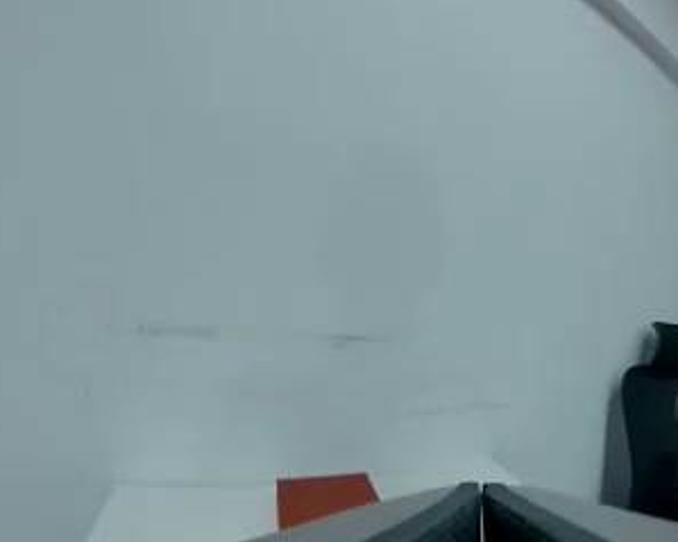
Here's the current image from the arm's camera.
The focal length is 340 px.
For this image, determine the depth of the red notebook located at 325,495.
Answer: It's about 51.7cm away.
camera to the surface at 182,207 distance pls
Answer: Depth: 57.9cm.
The surface at 522,82 is how far from the camera?
Answer: It's roughly 67.1cm from the lens.
Which lies at a shorter distance from the camera: the surface at 375,391 or the surface at 663,538?
Answer: Pretty sure it's the surface at 663,538.
I want to know how far the surface at 658,41 is from the camera.
Answer: Maybe 70.4cm.
What's the z-distance of the surface at 418,368 from the camera?
Answer: It's about 64.0cm away.
From where this photo was taken, how far away is the surface at 579,225?
Answer: Estimated at 70.1cm.
